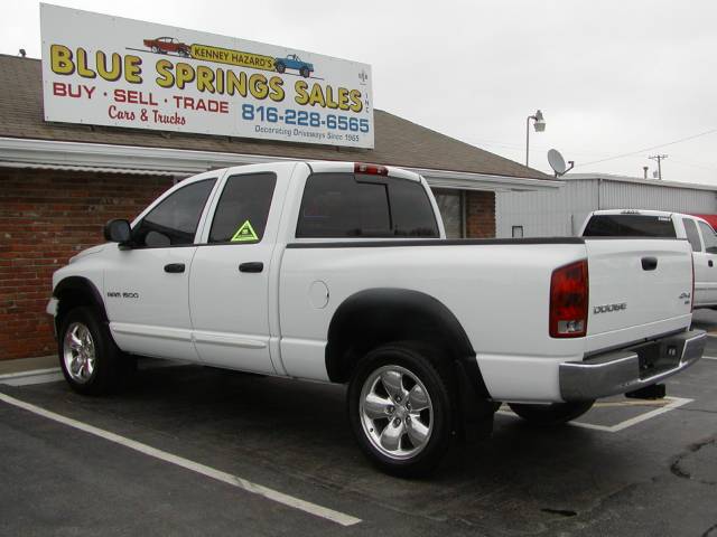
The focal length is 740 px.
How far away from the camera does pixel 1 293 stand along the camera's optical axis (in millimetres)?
8320

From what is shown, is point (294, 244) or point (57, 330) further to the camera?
point (57, 330)

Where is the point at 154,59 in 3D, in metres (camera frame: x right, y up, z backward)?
(-2.63, 2.69, -9.47)

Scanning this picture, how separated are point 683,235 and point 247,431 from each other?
817cm

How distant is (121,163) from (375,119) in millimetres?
7842

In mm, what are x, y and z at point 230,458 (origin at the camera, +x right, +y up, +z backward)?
(-880, -1303, -5051)

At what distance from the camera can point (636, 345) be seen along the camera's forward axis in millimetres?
4410

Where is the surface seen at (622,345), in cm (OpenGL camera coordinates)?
(152, -44, -425)

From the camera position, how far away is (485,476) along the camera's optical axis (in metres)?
4.67

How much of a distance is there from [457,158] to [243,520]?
10.2 meters

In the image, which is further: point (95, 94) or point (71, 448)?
point (95, 94)

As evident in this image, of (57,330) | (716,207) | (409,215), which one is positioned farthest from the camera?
(716,207)

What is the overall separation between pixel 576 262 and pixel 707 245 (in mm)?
9405

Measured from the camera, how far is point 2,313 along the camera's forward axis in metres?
8.33

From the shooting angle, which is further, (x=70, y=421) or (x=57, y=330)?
(x=57, y=330)

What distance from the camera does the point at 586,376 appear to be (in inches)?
151

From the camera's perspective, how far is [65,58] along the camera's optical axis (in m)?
8.76

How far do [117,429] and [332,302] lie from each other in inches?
88.8

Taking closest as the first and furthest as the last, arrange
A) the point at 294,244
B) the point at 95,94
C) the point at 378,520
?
the point at 378,520
the point at 294,244
the point at 95,94

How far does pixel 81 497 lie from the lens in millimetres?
4246

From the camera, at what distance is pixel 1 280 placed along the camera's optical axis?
27.3ft

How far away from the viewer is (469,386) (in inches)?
165

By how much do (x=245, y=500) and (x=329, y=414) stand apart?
2.16 m
